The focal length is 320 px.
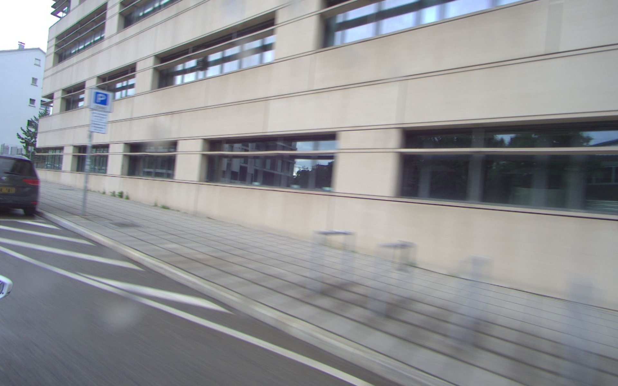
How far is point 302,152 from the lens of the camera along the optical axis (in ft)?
32.5

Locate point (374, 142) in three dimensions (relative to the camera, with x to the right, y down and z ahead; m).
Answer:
(1.70, -1.51, 8.43)

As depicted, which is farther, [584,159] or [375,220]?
[375,220]

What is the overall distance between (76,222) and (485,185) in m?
10.3

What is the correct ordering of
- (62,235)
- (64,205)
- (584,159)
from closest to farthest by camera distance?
(584,159), (62,235), (64,205)

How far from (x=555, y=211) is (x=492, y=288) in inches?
76.6

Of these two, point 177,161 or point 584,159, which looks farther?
point 177,161

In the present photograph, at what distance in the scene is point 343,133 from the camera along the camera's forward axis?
9.02 metres

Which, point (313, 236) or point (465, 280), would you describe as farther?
point (313, 236)

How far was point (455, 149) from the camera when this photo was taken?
7.55m

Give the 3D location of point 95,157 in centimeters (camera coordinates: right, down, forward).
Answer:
(-1417, -280, 2096)

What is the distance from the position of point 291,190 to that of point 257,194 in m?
1.54

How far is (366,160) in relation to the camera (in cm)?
854

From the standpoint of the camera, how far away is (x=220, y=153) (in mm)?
12308

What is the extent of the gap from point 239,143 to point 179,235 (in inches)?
237

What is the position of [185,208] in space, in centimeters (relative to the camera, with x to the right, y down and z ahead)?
(-529, 28, 1348)

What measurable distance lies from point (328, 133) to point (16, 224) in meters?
8.34

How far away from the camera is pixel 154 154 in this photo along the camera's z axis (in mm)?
15360

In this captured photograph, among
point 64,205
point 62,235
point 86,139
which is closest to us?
point 62,235

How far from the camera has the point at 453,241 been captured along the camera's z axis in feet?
23.5

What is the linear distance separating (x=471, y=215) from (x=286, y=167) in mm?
6102

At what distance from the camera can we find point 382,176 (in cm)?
824

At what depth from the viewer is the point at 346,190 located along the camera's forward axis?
8.88 metres
